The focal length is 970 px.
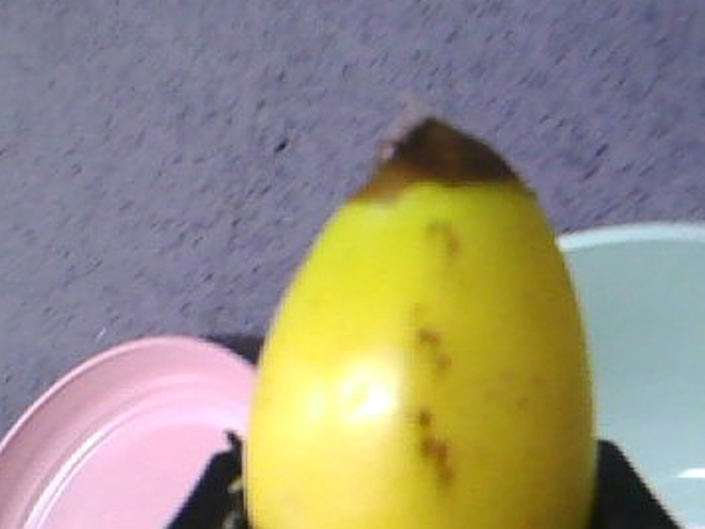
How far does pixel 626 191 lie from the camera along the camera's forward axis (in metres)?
0.326

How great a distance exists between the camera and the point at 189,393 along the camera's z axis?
15.24 inches

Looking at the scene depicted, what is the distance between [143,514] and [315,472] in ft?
1.081

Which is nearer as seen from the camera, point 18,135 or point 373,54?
point 373,54

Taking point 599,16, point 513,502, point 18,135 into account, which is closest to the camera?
point 513,502

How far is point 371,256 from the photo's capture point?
0.283 feet

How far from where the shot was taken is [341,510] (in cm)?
8.2

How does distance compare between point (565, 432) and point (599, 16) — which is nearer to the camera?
point (565, 432)

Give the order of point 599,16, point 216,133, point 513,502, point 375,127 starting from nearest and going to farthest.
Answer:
1. point 513,502
2. point 599,16
3. point 375,127
4. point 216,133

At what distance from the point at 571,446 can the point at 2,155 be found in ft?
1.739

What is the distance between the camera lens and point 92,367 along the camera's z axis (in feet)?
1.333

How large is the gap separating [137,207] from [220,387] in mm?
136

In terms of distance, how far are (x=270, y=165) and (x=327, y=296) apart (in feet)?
1.148

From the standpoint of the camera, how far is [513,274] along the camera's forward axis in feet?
0.280

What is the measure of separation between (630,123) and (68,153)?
0.315 meters

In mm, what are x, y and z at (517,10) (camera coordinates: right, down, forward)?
(66, -101, 382)

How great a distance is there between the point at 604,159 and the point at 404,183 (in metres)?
0.262

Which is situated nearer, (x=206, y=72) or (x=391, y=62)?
(x=391, y=62)

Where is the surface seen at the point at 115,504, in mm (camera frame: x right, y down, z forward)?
(-97, 99, 405)

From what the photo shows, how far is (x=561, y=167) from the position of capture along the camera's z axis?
344 mm

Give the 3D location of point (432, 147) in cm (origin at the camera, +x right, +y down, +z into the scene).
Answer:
(0.8, -1.1, 9.1)

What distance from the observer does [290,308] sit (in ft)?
0.308

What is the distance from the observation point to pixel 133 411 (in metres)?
0.405
